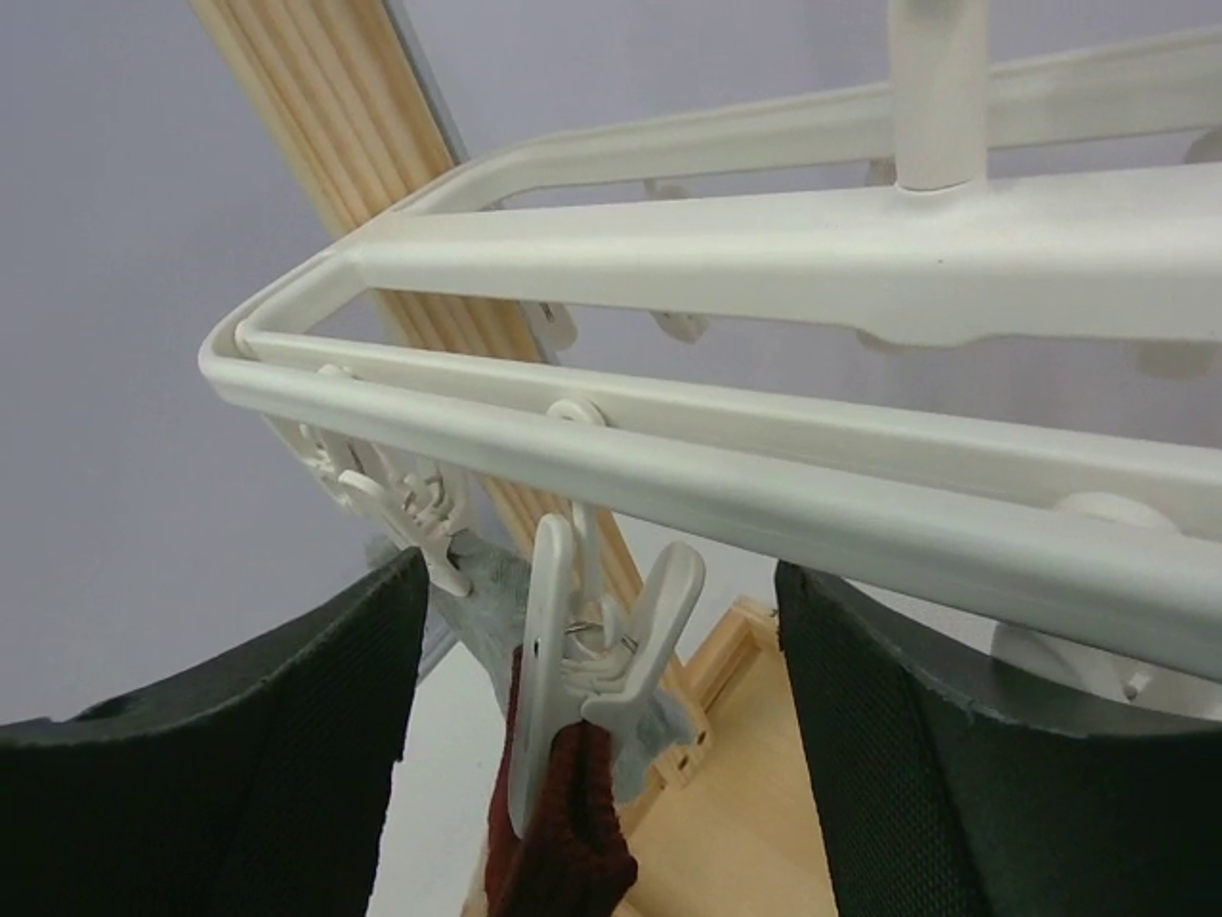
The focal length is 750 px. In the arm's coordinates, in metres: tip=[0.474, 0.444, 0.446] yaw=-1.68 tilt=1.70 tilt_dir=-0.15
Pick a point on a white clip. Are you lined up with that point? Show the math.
White clip: pixel (602, 648)
Where the gripper would land if it went straight down: (597, 564)
Error right in the image ≈ -0.003 m
Error up in the image ≈ -0.011 m
Image right, in the arm's axes = (cos(yaw), sin(yaw)) = (cos(-1.68), sin(-1.68)) = (-0.109, -0.994)
Image up, in the arm's axes = (-sin(yaw), cos(yaw)) = (0.994, -0.109)
Move = error right · image right + error up · image up = -0.003 · (-0.109, -0.994) + (-0.011) · (0.994, -0.109) = (-0.011, 0.004) m
Goal = tip + move = (0.474, 0.444) + (-0.011, 0.004) = (0.463, 0.448) m
Length of the move = √((-0.011)² + 0.004²) = 0.012 m
Lined up (within 0.02 m)? 0.012 < 0.02, so yes
